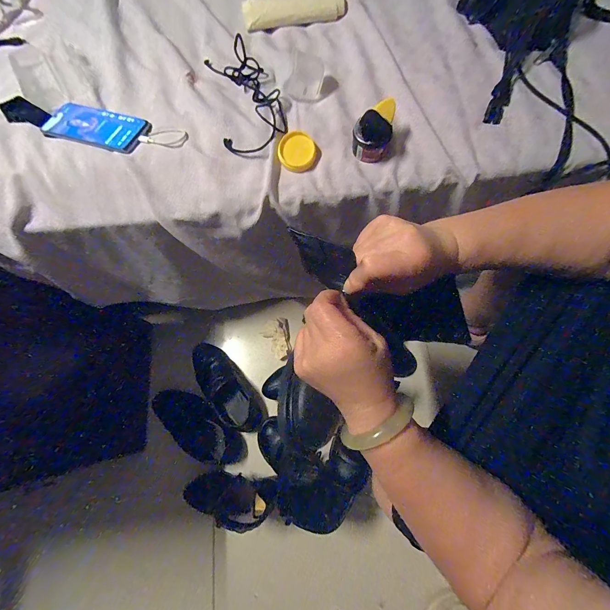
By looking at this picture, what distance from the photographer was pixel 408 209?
0.458m

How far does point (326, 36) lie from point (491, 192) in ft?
1.294

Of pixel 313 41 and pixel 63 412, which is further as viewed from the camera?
pixel 63 412

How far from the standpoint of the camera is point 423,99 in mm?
442

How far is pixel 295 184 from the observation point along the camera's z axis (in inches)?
17.39

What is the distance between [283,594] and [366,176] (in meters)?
0.906

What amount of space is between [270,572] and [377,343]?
0.766m

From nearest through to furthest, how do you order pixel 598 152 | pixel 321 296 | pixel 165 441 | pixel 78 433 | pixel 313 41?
pixel 321 296 → pixel 598 152 → pixel 313 41 → pixel 78 433 → pixel 165 441

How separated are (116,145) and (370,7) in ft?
1.655

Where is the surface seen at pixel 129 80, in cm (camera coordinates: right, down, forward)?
(-30.6, -39.2, 50.9)

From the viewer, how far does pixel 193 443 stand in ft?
2.431

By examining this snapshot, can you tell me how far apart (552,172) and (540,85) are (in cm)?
14.2

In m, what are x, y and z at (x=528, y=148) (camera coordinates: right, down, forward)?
(0.331, -0.231, 0.418)

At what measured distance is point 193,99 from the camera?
1.538ft

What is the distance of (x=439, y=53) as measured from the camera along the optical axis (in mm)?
480

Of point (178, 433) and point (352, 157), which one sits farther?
point (178, 433)

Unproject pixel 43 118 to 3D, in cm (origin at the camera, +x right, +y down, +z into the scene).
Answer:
(-42.9, -30.6, 48.2)

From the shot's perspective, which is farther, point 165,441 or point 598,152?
point 165,441

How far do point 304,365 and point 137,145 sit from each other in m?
0.442

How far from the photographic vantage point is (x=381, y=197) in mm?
443

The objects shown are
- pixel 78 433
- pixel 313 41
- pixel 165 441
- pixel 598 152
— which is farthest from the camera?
pixel 165 441

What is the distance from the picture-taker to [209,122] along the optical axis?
457 millimetres

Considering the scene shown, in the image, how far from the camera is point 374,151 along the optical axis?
41.3cm
